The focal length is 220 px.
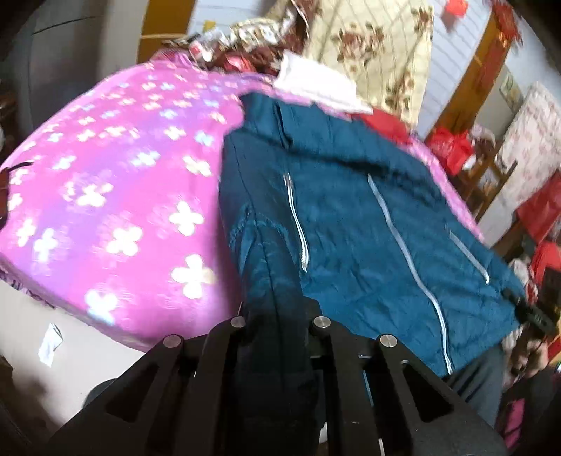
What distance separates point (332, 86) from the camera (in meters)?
0.77

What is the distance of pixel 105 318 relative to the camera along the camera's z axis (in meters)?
0.13

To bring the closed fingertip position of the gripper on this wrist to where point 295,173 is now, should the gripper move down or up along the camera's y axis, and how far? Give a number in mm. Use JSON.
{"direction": "up", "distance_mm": 115}

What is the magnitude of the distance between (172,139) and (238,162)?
0.15 meters

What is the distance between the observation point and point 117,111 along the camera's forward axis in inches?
12.73

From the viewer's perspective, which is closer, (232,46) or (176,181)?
(176,181)

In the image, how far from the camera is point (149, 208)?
212mm

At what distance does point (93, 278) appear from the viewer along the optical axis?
0.14 meters

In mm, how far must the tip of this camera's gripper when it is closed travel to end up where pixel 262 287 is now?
33

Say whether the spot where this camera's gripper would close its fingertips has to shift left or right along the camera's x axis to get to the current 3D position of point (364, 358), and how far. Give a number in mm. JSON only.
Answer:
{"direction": "right", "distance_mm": 32}

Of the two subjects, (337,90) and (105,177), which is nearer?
(105,177)

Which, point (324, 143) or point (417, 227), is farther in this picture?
point (324, 143)

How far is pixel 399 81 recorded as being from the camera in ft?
2.78

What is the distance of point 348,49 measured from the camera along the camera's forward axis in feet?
2.61

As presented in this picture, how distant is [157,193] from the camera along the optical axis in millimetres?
228

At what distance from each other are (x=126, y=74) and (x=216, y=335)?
781 mm

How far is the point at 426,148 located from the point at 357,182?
0.99 meters

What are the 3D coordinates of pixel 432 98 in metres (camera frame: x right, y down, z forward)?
(1.083, -0.920, 1.013)

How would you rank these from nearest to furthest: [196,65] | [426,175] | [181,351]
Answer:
[181,351]
[426,175]
[196,65]

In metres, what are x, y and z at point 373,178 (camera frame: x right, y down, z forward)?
(0.188, -0.102, 0.390)

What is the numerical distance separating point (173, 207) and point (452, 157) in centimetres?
156.9

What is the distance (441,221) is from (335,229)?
11.86 inches

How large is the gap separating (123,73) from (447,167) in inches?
67.66

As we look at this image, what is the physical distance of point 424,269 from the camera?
24.1 cm

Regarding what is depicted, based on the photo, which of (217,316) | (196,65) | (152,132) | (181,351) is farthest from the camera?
(196,65)

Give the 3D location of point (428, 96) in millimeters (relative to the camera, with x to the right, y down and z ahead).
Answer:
(1048, -923, 1011)

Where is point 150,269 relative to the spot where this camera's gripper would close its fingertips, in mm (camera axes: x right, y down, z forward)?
(-116, 1, 41)
